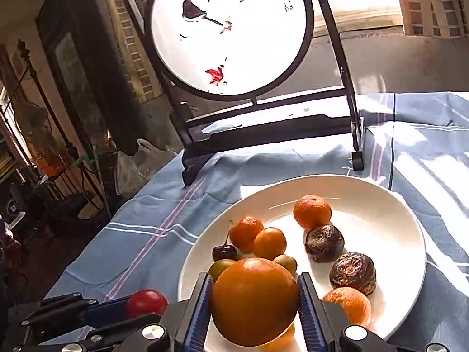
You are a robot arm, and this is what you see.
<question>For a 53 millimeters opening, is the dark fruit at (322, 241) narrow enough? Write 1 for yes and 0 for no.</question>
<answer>1</answer>
